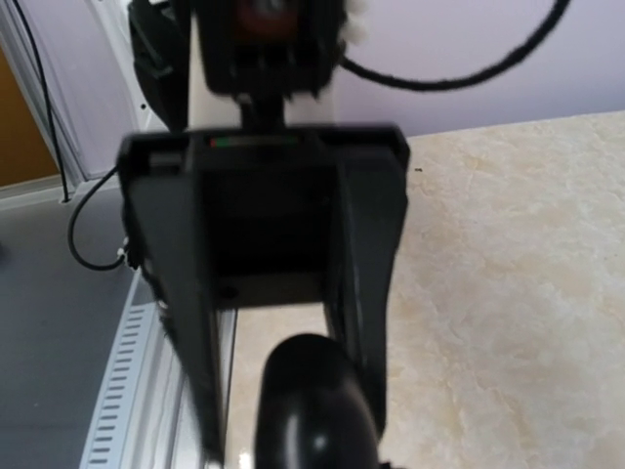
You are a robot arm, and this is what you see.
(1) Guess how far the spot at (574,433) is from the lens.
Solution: About 338mm.
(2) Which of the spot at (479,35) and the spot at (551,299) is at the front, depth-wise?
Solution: The spot at (551,299).
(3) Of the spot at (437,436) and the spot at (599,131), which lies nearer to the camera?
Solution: The spot at (437,436).
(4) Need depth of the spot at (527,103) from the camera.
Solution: About 733mm.
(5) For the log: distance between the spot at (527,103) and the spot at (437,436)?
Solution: About 575mm.
